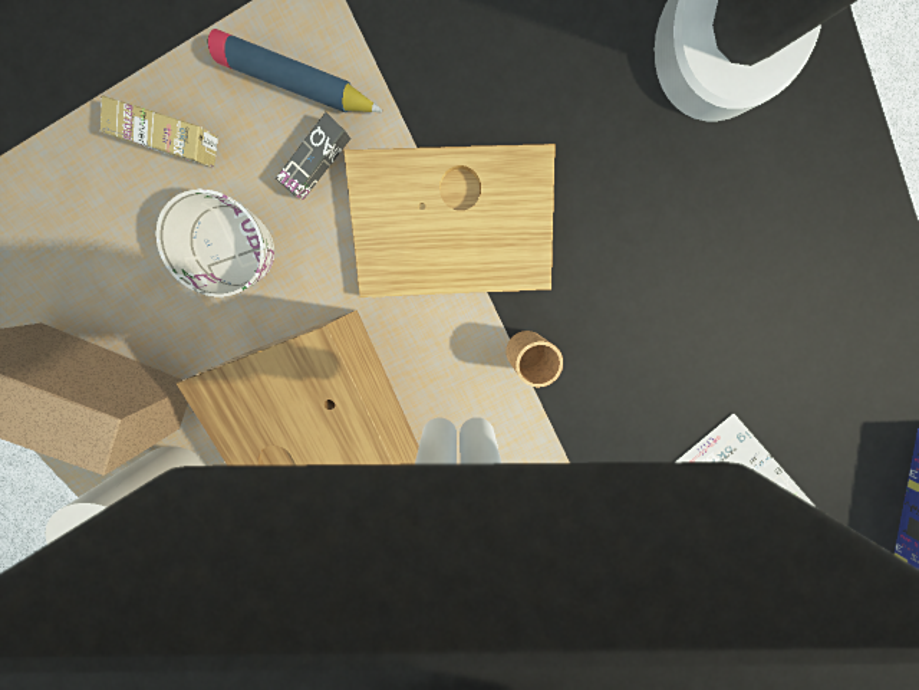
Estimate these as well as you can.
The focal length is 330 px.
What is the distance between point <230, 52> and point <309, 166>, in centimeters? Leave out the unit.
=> 6.9
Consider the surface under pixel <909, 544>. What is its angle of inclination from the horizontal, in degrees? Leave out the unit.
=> 90
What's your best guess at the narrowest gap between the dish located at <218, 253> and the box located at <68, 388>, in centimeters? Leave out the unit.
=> 7.7
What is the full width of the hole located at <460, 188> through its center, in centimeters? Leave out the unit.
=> 2.7
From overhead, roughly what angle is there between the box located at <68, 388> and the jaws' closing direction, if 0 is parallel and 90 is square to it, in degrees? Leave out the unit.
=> 27
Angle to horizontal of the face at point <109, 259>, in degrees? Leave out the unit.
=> 0
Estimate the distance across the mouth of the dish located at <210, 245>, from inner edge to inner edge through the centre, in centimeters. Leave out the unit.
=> 5.9
